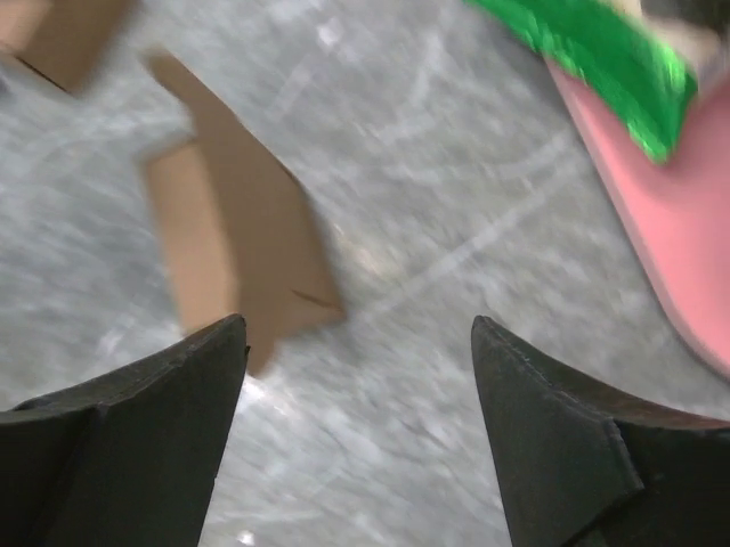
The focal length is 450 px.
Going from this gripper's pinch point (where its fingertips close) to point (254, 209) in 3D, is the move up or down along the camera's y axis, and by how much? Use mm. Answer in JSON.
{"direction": "up", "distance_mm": 51}

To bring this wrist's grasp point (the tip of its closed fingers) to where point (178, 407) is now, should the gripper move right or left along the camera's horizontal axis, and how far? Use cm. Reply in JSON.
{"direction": "left", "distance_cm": 3.7}

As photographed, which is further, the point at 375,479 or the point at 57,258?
the point at 57,258

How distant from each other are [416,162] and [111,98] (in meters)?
0.28

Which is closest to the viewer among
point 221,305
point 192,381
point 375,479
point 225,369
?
point 192,381

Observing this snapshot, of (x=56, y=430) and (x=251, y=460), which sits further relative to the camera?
(x=251, y=460)

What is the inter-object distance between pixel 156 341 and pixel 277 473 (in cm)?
13.5

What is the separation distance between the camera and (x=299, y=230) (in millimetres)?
297

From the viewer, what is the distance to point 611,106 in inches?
10.32

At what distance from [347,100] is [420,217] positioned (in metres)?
0.11

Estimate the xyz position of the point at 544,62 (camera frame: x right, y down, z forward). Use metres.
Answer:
(0.129, -0.158, 0.335)

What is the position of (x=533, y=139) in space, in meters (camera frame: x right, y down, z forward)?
(0.117, -0.096, 0.326)

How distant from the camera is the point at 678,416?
7.3cm

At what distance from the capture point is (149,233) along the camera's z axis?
14.08 inches

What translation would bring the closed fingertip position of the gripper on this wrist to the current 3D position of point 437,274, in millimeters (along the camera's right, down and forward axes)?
(51, -16, 169)

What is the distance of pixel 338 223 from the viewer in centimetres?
33.6

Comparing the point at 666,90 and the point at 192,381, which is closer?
the point at 192,381

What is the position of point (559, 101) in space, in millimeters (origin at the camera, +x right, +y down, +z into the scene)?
(137, -125, 328)

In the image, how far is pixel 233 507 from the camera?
12.17 inches

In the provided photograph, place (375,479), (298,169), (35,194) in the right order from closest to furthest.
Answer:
(375,479) < (298,169) < (35,194)

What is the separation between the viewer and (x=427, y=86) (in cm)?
34.6

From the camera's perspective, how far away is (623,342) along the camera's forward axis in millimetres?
292

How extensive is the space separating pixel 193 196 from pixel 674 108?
0.846 feet

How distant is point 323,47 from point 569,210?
0.766 ft

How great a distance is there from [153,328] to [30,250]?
0.449ft

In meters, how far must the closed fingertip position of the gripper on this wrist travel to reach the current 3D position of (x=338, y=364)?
0.17

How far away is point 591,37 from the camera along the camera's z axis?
25.6cm
